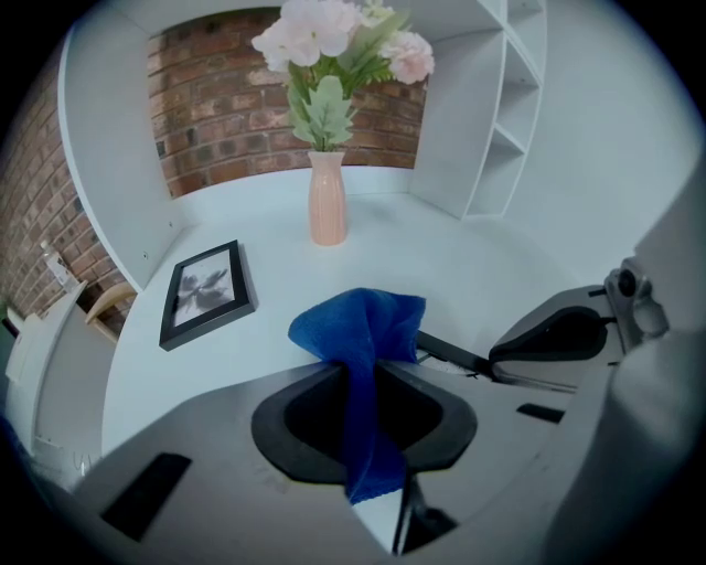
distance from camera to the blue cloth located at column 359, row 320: 11 centimeters
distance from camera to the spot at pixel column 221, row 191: 30 centimeters
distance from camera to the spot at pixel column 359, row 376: 9 centimeters
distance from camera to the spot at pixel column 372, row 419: 9 centimeters
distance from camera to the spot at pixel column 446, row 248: 27 centimeters
